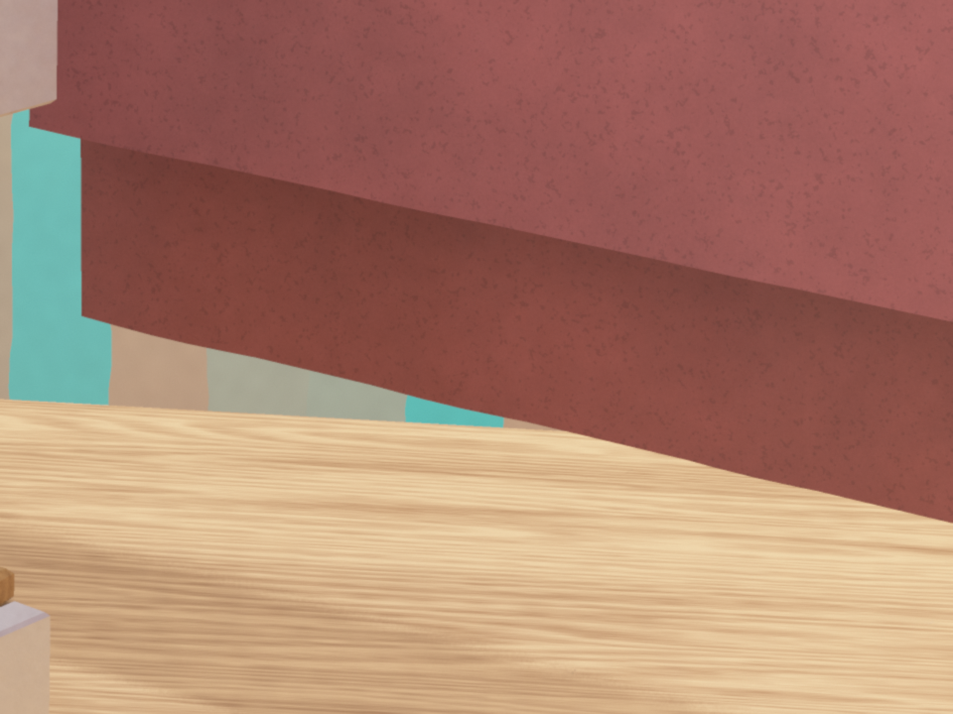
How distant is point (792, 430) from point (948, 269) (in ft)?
0.271

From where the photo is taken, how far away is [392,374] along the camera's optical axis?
3.436 feet

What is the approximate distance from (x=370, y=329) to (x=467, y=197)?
0.241 feet

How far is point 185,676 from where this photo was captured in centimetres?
117.6

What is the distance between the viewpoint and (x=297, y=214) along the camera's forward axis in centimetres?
104.8

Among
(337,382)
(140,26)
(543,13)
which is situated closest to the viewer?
(543,13)

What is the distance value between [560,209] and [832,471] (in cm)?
10.0

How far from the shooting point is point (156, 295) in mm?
1079

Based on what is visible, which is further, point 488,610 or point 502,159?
point 488,610

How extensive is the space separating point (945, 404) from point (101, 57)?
0.830 ft

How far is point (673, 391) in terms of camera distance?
1.004 metres

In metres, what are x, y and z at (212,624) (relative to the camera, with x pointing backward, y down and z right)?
(-1.215, 0.087, -0.085)

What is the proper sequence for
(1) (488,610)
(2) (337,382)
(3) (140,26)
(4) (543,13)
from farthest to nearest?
(2) (337,382) → (1) (488,610) → (3) (140,26) → (4) (543,13)

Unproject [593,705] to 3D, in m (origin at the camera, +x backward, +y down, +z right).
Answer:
(-1.170, 0.109, 0.036)

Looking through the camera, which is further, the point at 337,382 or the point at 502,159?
the point at 337,382

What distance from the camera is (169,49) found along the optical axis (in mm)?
1022

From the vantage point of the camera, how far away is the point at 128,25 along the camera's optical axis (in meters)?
1.027

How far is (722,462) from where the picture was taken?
100.2 centimetres

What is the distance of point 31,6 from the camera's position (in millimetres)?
864

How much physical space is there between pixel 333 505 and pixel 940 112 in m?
0.449

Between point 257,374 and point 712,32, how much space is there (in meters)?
0.713

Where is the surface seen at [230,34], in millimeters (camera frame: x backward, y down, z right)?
(-1012, -87, -66)
